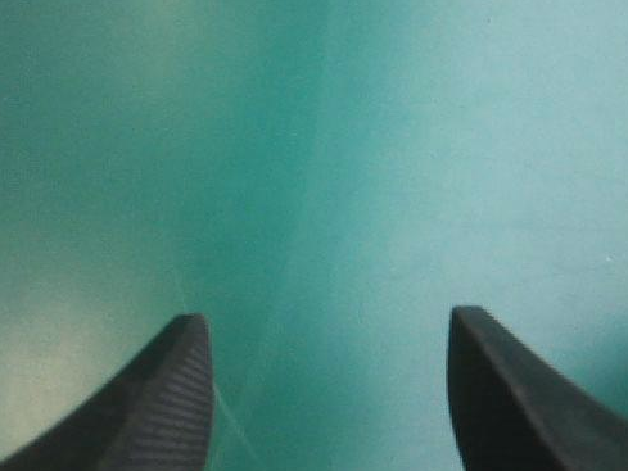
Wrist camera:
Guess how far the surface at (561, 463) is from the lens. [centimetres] About 7.1 centimetres
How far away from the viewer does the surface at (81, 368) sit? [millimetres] About 282 millimetres
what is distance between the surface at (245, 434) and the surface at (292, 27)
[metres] About 0.193 metres
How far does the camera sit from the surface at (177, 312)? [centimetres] About 28.7 centimetres
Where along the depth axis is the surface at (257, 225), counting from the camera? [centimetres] About 29.4 centimetres
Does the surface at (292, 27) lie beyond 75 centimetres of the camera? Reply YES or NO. NO
